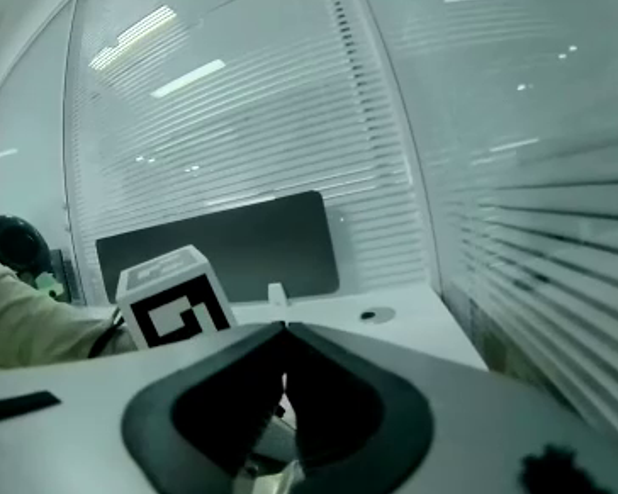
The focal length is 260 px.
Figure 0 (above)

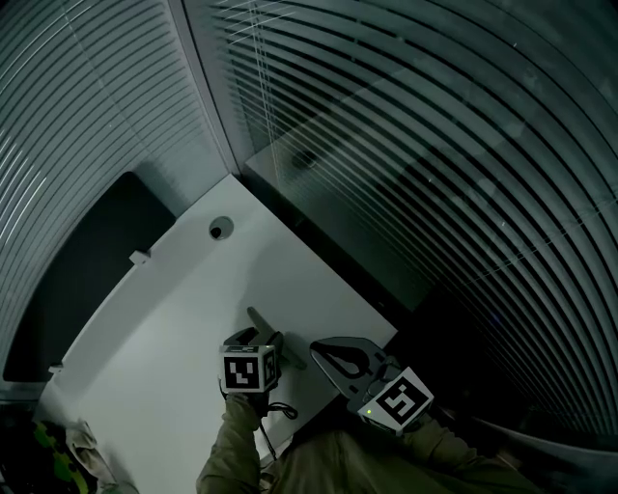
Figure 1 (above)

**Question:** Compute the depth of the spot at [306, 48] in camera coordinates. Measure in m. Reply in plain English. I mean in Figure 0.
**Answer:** 0.524 m, roughly.

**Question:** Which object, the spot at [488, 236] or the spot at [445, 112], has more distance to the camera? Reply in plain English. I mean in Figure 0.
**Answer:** The spot at [445, 112] is further.

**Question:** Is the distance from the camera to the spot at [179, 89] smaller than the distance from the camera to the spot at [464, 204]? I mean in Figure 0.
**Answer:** No

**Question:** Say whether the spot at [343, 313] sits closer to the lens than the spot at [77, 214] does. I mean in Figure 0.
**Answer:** Yes

